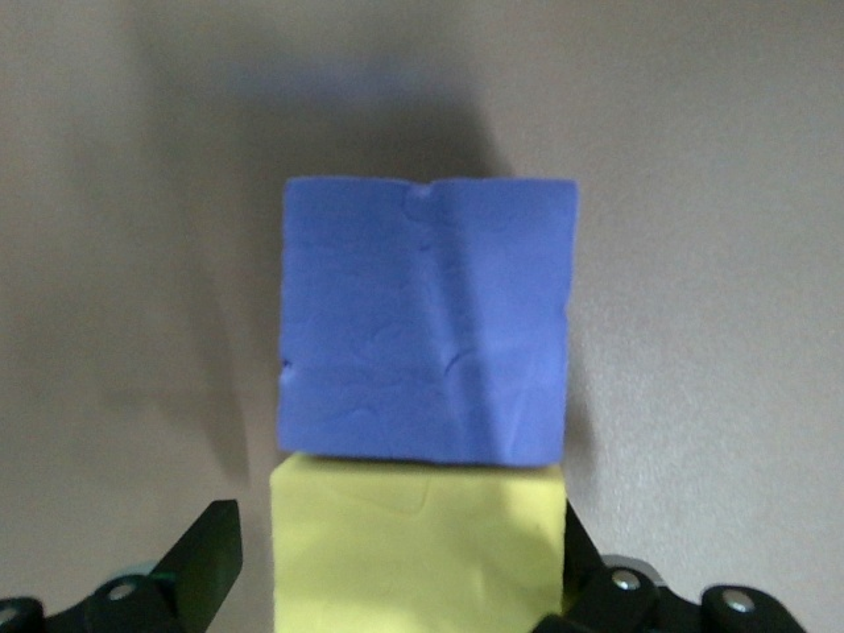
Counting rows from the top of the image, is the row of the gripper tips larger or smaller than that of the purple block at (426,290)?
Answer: Larger.
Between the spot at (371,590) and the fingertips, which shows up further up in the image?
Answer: The fingertips.
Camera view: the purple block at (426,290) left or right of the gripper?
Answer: right
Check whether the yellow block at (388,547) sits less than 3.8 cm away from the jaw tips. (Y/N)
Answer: N.
